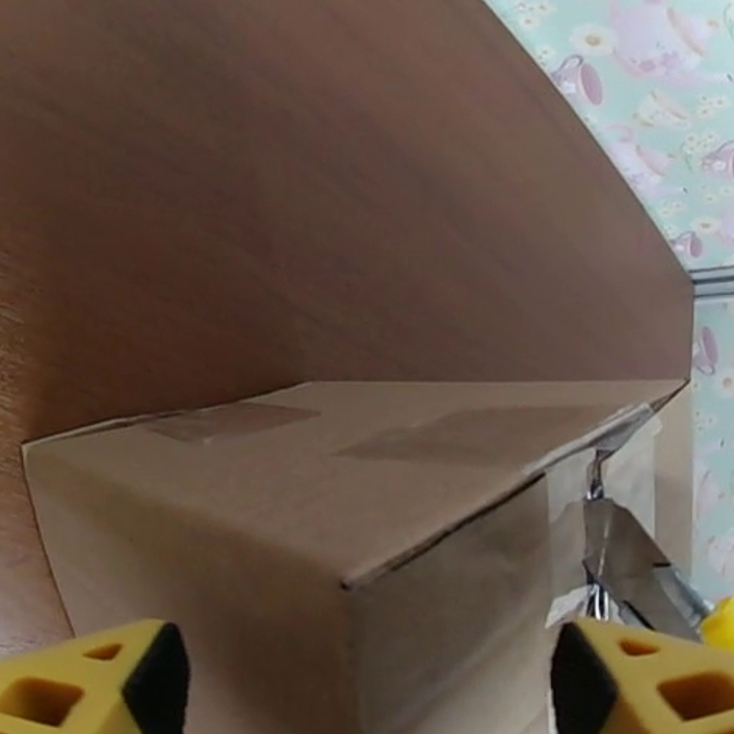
Am I supposed to move up or down in my camera frame to point at the box at column 362, row 553?
Answer: Up
Which way is the box at column 362, row 553 from the fingertips, left or right, and how far? In centimeters, please.
Answer: 0.4 centimetres to the left
